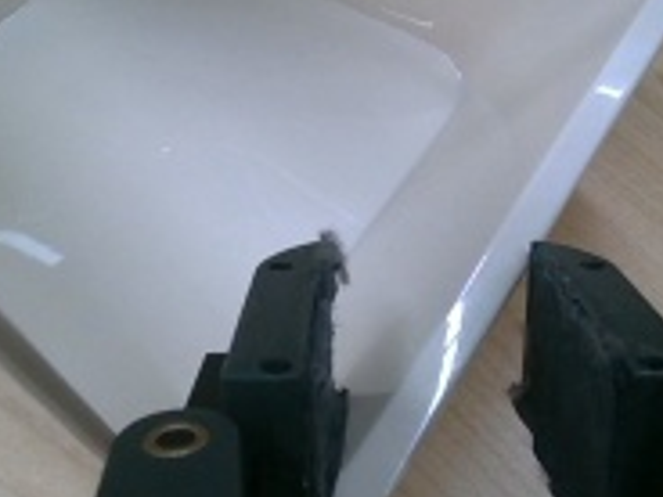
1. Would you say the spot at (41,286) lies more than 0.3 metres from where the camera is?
no
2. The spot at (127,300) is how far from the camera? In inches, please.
Its depth is about 6.6 inches.
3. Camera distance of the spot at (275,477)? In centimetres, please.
That's 7.3 centimetres.
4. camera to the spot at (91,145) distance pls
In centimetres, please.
Approximately 18.8 centimetres.
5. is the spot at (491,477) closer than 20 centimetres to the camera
yes
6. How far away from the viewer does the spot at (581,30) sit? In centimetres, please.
Looks like 15.8 centimetres.
